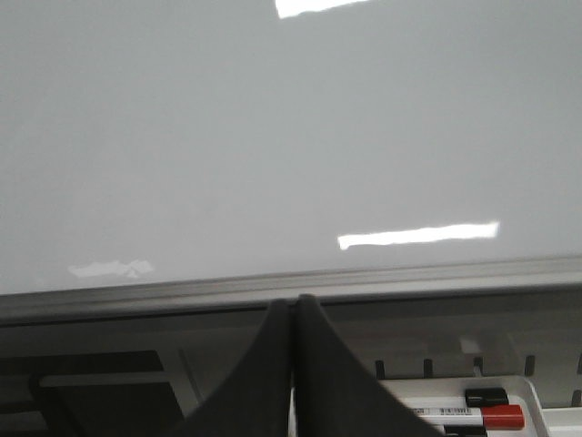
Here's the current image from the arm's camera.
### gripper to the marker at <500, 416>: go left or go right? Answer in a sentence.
Measured against the claw, the marker at <500, 416> lies right.

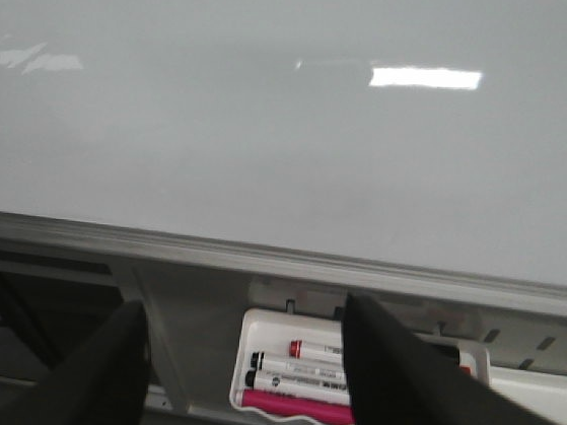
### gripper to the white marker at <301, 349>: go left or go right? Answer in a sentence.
Measured against the claw, the white marker at <301, 349> lies right.

